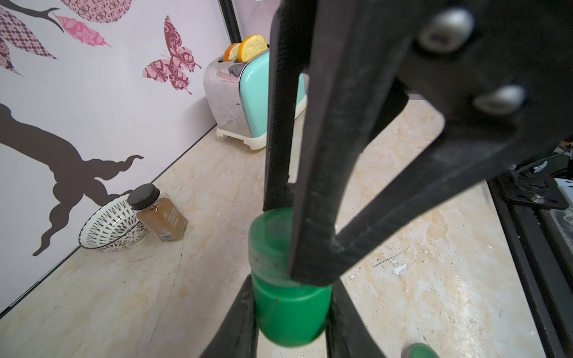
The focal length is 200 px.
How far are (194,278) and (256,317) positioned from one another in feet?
0.972

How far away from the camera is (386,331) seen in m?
0.237

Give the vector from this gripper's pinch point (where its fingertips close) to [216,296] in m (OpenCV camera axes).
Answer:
(-0.106, 0.123, 0.199)

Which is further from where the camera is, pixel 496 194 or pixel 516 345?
pixel 496 194

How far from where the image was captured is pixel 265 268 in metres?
0.071

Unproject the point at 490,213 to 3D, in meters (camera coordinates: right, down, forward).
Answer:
(0.319, 0.063, 0.316)

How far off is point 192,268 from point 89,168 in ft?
1.098

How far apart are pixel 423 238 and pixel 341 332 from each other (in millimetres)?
307

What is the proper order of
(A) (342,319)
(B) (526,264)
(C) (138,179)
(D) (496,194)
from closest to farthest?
(A) (342,319) → (B) (526,264) → (D) (496,194) → (C) (138,179)

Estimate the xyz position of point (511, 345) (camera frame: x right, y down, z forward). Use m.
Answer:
(0.237, 0.174, 0.213)

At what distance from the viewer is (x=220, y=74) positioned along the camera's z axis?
47.6 centimetres

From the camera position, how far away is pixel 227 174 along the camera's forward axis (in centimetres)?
49.1

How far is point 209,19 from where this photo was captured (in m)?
0.666

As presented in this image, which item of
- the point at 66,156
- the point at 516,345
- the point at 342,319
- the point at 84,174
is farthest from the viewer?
the point at 84,174

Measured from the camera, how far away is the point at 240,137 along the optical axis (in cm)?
53.6

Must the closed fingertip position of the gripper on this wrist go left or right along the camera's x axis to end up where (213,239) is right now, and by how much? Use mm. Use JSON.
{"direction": "left", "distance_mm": 138}

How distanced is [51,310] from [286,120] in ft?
1.639

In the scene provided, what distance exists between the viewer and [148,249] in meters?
0.372

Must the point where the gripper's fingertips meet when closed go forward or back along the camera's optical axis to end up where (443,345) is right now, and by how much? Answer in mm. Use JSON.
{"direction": "forward", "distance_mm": 125}

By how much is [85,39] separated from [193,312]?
53.4 centimetres

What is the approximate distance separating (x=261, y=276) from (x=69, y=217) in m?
0.569

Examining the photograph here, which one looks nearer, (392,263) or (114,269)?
(392,263)

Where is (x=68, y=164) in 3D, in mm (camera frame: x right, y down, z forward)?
(-450, -12, 408)

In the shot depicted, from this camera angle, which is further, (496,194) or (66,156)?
(66,156)

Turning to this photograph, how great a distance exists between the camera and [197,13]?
2.028 ft

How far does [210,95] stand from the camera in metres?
0.517

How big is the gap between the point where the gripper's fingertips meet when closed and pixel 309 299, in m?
0.028
